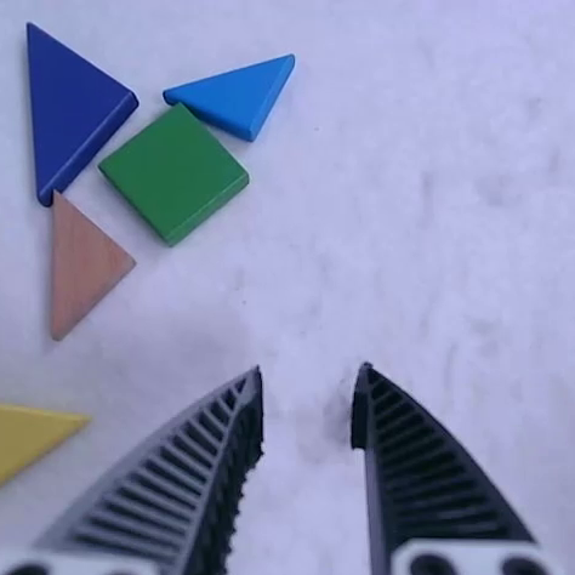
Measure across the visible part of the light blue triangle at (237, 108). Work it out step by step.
True size ≈ 2.6 cm
Endpoints: (227, 72), (246, 141)
Size in pixels = √((246 − 227)² + (141 − 72)²) = 72 px
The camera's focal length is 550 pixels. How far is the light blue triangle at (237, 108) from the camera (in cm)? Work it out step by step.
Distance = focal length × true size / size in pixels = 550 × 2.6 / 72 = 19.9 cm
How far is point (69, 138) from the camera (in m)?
0.19
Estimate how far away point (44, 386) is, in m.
0.17
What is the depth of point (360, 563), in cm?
16.5
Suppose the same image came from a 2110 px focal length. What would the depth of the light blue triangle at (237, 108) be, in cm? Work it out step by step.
Distance = focal length × true size / size in pixels = 2110 × 2.6 / 72 = 76.2 cm
